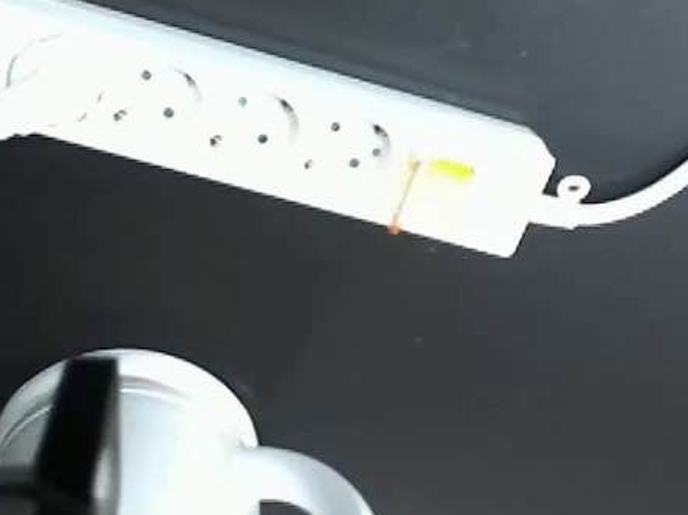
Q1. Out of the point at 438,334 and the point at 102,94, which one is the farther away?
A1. The point at 438,334.

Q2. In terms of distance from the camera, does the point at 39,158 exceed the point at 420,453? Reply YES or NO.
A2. NO.

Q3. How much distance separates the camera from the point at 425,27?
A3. 20.0in.

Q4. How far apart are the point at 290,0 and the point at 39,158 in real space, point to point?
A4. 5.2in.

